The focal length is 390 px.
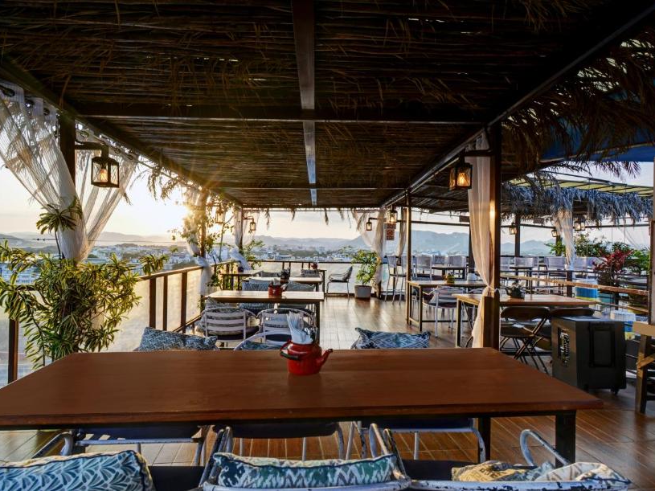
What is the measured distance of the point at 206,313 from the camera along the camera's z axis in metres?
4.16

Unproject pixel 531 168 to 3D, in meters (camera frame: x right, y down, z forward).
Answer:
(2.44, -0.92, 4.76)

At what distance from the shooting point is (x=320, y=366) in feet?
6.18

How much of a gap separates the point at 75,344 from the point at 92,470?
2606 millimetres

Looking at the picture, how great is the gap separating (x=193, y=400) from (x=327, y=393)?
527 millimetres

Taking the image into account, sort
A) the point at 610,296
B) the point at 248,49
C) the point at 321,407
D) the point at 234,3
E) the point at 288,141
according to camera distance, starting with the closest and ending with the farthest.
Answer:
the point at 321,407 < the point at 234,3 < the point at 248,49 < the point at 288,141 < the point at 610,296

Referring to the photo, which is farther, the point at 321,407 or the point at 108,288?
the point at 108,288

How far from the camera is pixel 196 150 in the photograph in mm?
4894

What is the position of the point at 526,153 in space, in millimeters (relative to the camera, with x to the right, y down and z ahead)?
(2032, -944, 4062)

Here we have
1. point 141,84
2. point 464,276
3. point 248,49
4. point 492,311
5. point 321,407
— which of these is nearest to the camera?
point 321,407

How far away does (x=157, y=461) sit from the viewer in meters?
2.63

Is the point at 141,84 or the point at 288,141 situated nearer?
the point at 141,84

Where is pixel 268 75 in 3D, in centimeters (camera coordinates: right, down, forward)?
(-44, -124, 286)

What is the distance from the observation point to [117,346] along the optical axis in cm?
440

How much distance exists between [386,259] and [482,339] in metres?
7.39

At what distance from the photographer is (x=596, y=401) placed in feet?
5.19

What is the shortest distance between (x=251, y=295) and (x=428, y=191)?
5.38 meters

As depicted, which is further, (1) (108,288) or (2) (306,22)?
(1) (108,288)

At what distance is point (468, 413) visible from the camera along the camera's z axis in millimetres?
1491

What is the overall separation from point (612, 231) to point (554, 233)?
177 cm

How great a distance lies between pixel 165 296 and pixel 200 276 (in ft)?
5.46

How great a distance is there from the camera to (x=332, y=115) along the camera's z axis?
3.47m

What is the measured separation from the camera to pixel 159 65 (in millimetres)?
2676
